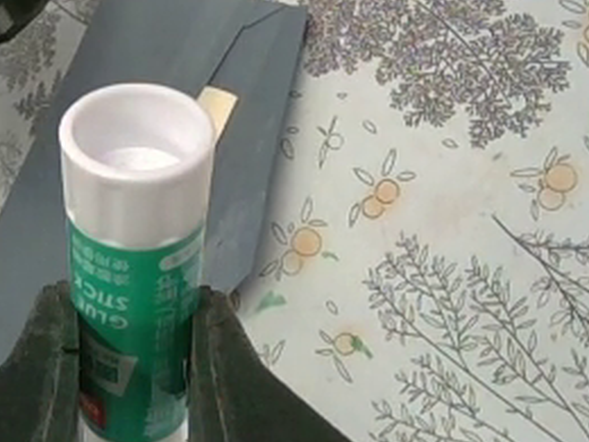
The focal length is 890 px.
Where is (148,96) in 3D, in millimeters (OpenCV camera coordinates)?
(-19, -16, 116)

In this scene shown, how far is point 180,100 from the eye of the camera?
11.6 cm

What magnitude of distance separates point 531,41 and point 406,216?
0.076 metres

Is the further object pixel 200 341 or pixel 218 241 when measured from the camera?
pixel 218 241

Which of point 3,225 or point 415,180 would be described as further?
point 3,225

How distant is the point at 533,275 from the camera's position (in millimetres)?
310

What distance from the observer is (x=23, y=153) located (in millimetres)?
439

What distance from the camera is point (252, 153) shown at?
37.2 cm

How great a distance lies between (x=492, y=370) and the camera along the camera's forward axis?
0.308 meters

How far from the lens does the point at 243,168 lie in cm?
37.3

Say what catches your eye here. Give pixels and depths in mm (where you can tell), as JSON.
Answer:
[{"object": "envelope", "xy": [30, 243], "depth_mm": 418}, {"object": "letter", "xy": [211, 109]}, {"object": "uncapped green glue stick", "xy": [137, 243], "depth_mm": 114}]

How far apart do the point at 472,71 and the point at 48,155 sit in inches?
8.17

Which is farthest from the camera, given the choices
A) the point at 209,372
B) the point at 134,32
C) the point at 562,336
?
the point at 134,32

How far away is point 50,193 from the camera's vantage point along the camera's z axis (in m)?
0.421

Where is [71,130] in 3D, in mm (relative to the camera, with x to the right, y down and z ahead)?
(-28, -12, 111)

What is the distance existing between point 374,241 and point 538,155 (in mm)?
64

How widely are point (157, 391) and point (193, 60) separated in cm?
28.4

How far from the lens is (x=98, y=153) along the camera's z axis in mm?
113
